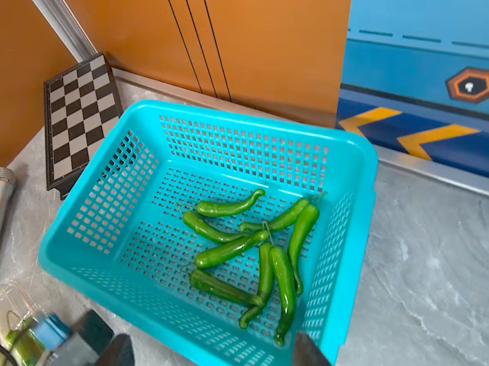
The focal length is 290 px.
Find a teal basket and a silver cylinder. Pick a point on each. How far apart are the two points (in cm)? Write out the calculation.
Teal basket: at (177, 156), depth ~ 49.7 cm
Silver cylinder: at (2, 177), depth ~ 55.8 cm
Gap in the image plane ~ 34.6 cm
Depth gap = 55.8 - 49.7 = 6.1 cm
Total distance = sqrt(gap in the image plane**2 + depth gap**2) = sqrt(34.6**2 + 6.1**2) = 35.1 cm
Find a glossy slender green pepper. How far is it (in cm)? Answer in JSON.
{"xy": [278, 256], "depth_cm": 34.8}
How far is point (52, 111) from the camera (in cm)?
62.6
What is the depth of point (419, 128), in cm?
38.4
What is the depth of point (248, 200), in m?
0.419
